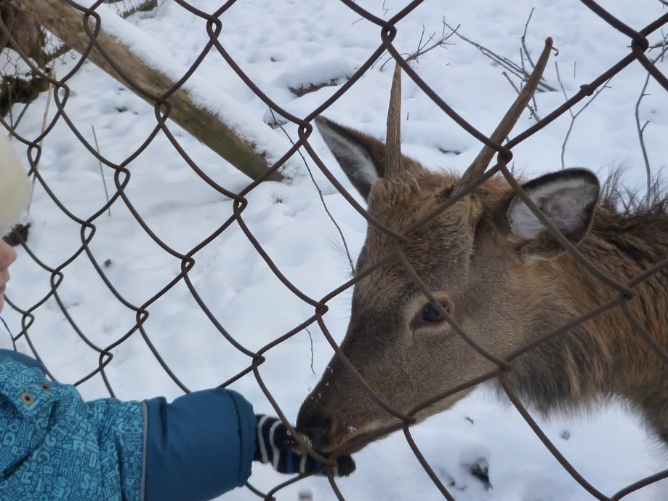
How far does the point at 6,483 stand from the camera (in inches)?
51.8

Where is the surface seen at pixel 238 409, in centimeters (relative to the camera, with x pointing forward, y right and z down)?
(150, -18, 30)

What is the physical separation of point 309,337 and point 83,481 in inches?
79.3

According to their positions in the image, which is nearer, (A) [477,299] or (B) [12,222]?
(B) [12,222]

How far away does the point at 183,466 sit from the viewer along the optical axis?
1.42 m

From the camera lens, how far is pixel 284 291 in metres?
3.67

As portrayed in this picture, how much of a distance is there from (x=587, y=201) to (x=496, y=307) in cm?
57

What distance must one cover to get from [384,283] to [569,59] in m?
4.59

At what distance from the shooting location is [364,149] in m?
2.06

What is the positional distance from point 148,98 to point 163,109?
71 centimetres

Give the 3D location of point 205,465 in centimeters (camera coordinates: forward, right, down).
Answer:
(143, -23, 39)

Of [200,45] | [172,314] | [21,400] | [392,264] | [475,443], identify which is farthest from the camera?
[200,45]

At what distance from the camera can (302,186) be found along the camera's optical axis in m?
4.53

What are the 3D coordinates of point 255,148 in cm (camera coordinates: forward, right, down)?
(415, -41, -54)

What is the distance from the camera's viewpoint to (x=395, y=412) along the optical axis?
1361 mm

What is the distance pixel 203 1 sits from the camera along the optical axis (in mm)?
9844

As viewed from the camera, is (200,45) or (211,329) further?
(200,45)

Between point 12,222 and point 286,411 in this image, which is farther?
point 286,411

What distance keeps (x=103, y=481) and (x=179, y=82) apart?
2.65ft

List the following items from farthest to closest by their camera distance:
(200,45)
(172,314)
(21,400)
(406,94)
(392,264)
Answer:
(200,45) > (406,94) > (172,314) > (392,264) > (21,400)

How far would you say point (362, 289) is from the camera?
79.0 inches

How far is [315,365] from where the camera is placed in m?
3.25

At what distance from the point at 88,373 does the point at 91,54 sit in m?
1.30
